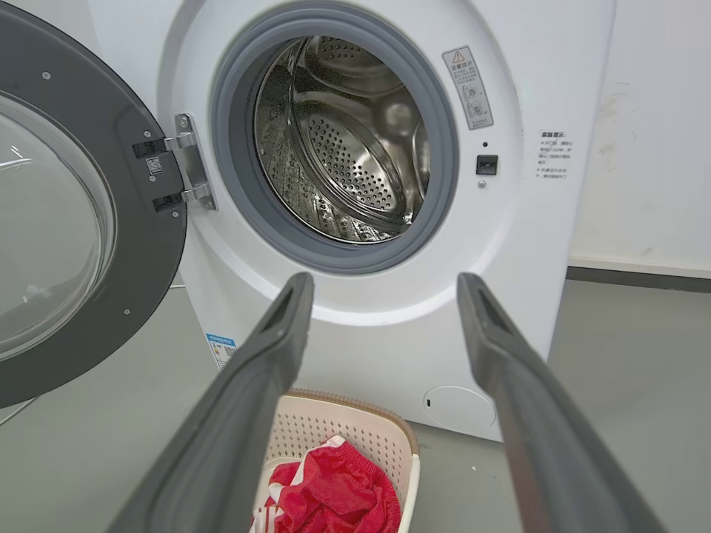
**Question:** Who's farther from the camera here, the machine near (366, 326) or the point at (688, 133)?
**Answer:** Ranking the machine near (366, 326) and the point at (688, 133) by depth, the farther comes out as the point at (688, 133).

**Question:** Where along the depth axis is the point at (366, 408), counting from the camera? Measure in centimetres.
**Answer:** The distance between the lens and the point at (366, 408) is 54.3 centimetres.

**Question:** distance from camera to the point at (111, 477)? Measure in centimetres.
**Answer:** The estimated depth of the point at (111, 477) from the camera is 65.2 centimetres.

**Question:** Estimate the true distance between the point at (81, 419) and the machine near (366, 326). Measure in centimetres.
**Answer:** A string stretched from the point at (81, 419) to the machine near (366, 326) would measure 66.7 centimetres.

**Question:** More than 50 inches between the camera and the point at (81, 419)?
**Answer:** no

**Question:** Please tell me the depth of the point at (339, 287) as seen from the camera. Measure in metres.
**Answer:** The depth of the point at (339, 287) is 0.563 metres.

